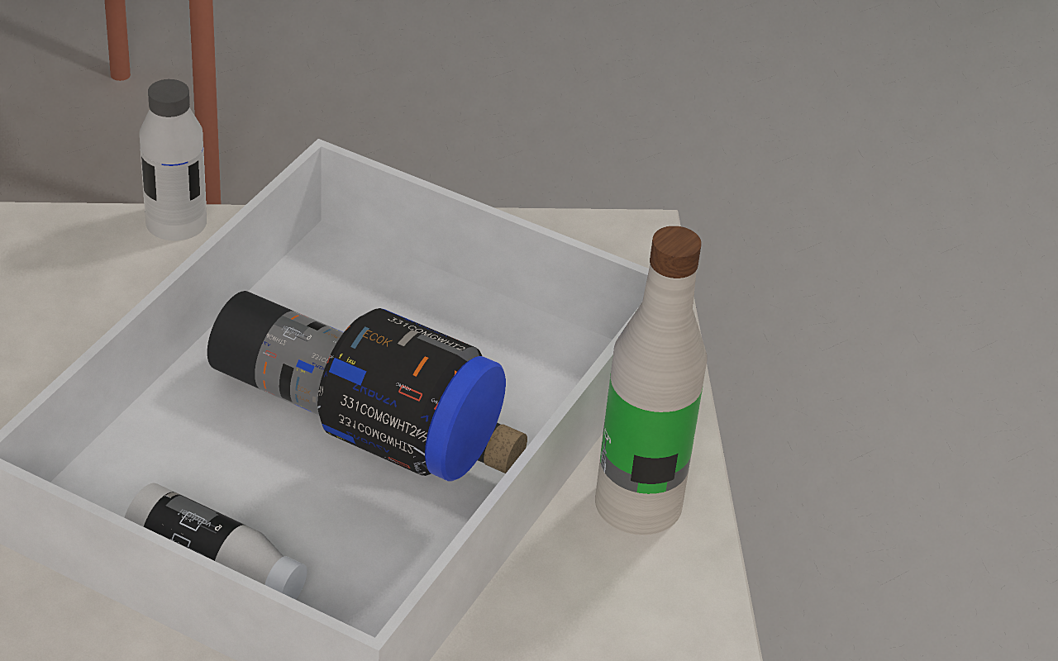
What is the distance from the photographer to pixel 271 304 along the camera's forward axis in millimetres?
1463

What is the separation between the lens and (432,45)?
3079 mm

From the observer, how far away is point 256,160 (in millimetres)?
2845

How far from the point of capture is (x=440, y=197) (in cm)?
154.8

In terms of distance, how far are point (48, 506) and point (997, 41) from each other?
220.9cm

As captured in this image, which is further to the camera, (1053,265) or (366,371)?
(1053,265)

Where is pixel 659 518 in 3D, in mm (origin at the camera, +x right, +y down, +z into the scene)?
(87, 126, 1397)

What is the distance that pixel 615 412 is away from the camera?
1.349 meters

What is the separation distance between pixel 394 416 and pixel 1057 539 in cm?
131.5

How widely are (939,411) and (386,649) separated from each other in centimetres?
145.7

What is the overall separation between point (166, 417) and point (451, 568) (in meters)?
0.279

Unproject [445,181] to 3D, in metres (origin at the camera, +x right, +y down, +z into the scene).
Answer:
(-0.113, -0.203, 2.839)

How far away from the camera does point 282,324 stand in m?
1.444

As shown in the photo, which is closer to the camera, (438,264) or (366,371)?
(366,371)

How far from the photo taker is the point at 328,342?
143.3 cm

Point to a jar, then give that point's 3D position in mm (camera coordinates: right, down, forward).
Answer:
(411,395), at (-74, 41, 1308)

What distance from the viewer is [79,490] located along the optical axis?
1.397 metres

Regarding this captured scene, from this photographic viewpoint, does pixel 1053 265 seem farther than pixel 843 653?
Yes
